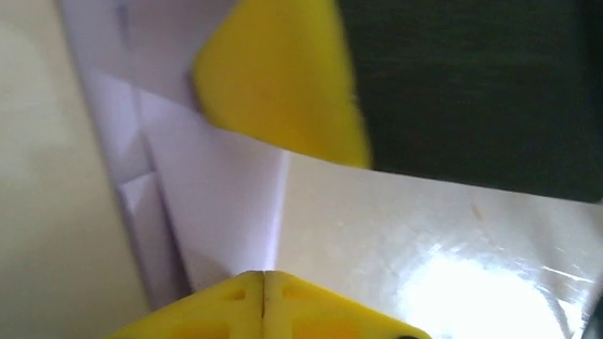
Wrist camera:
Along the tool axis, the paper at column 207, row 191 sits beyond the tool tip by 1.2 centimetres.
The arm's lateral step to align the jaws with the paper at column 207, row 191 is 1.3 centimetres left.
